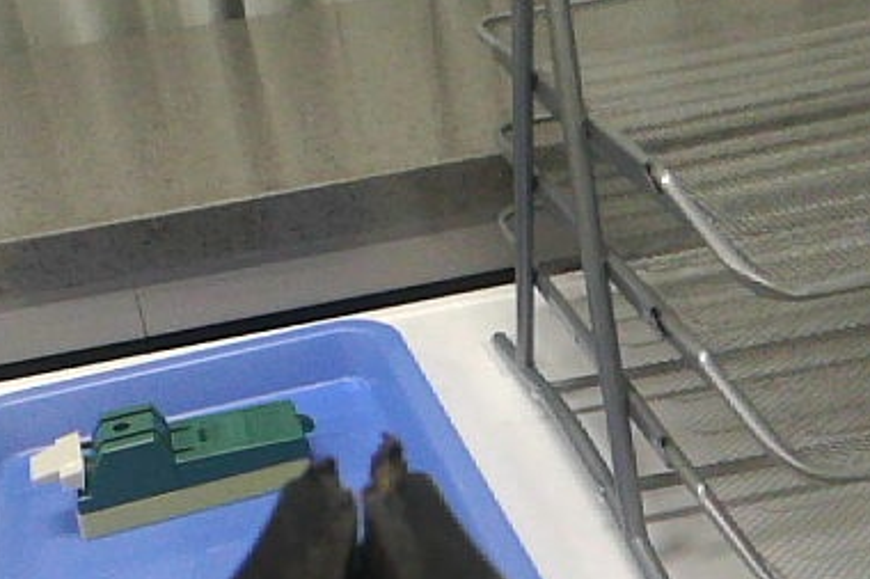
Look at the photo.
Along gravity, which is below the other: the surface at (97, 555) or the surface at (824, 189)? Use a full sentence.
Of the surface at (97, 555) and the surface at (824, 189), the surface at (97, 555) is lower.

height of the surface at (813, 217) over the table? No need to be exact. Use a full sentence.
Relative to the table, the height of the surface at (813, 217) is 16 cm.

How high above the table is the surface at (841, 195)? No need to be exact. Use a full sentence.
Measured up from the table, the surface at (841, 195) is at 16 cm.

